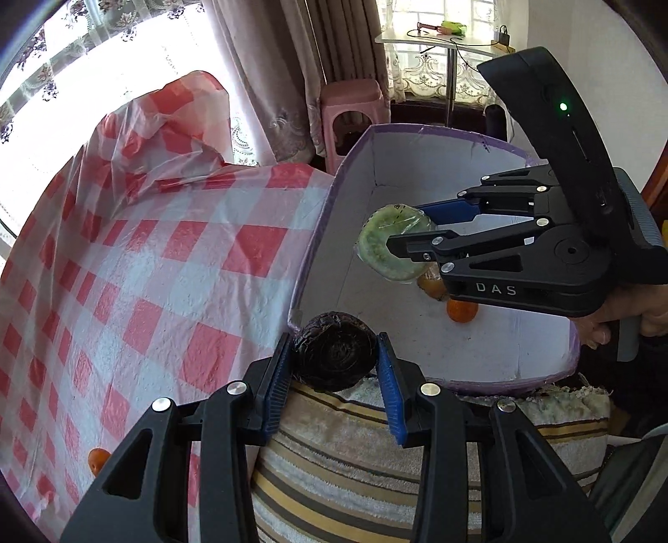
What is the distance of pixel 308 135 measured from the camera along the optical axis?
1075mm

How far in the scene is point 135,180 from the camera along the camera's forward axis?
329 mm

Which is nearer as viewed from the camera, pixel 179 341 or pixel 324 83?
pixel 179 341

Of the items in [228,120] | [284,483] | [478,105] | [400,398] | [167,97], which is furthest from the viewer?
[478,105]

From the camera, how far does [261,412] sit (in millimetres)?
69

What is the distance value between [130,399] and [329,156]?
124.6cm

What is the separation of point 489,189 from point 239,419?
190mm

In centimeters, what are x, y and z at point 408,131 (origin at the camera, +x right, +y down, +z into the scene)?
(10.4, -20.8, 31.3)

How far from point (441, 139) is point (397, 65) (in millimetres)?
1413

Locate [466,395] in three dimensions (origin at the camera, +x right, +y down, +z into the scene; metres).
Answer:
(0.095, 0.085, 0.154)

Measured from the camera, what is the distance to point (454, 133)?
0.294 metres

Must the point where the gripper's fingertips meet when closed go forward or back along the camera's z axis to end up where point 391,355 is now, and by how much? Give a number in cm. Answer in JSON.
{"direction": "back", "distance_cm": 3.2}

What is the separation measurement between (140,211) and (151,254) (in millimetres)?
138

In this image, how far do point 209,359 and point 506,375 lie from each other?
1.017 ft

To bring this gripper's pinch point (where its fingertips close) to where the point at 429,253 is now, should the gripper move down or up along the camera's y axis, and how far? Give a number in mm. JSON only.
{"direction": "up", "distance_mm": 49}

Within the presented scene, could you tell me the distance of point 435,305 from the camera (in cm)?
29.4

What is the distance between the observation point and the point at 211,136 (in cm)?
32.7

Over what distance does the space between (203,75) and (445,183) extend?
1.411ft

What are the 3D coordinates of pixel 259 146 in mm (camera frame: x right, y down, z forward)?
(-354, -615, 1059)

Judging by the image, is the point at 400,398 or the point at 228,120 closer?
the point at 400,398

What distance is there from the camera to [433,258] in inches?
5.81

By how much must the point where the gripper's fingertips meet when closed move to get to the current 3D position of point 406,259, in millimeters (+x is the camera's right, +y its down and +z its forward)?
(52, -48, 53)

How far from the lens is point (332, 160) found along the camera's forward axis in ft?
3.908

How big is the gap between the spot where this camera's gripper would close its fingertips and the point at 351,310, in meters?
0.180

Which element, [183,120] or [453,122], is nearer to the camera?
[183,120]

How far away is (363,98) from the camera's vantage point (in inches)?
35.44

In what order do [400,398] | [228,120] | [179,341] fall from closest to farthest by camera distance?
[400,398]
[179,341]
[228,120]
